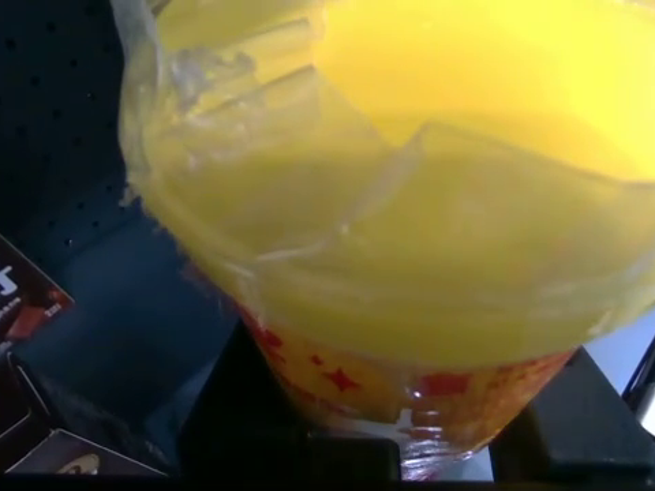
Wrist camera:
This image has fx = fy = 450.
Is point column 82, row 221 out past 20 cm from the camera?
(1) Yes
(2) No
1
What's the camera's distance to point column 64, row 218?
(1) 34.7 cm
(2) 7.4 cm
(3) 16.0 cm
1
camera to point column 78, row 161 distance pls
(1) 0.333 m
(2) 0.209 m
1
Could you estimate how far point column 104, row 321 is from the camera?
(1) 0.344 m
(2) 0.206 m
1
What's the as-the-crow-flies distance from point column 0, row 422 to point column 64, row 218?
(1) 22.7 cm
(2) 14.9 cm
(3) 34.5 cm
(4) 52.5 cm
1
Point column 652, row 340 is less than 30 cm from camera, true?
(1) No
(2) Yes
1
